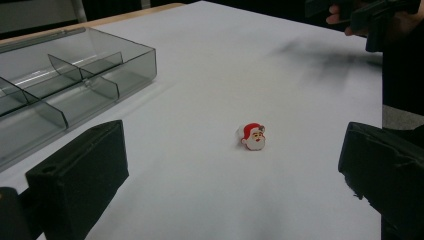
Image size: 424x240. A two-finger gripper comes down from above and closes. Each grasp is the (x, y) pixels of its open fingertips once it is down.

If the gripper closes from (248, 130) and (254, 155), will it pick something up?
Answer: Yes

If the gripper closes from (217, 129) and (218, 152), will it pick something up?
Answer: No

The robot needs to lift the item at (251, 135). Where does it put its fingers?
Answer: [[242, 133], [263, 153]]

